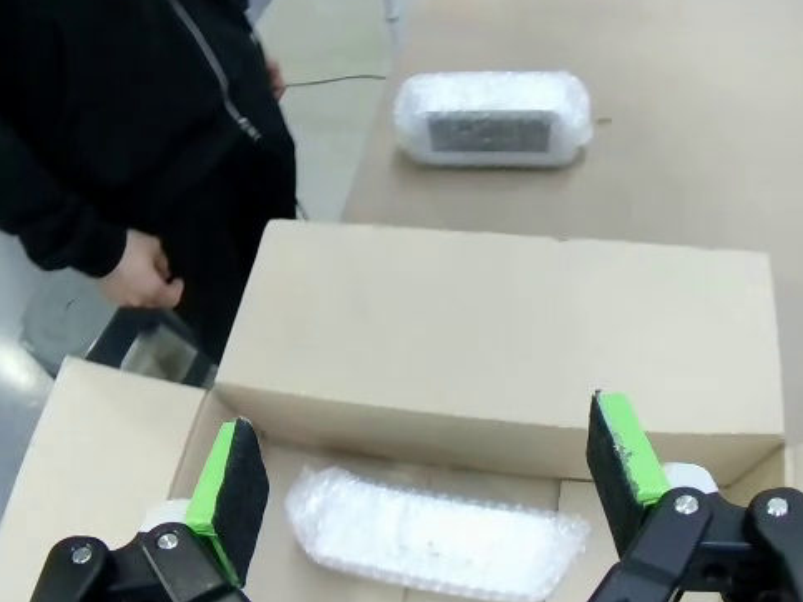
The box at pixel <441, 348> has a width of 15.8 centimetres.
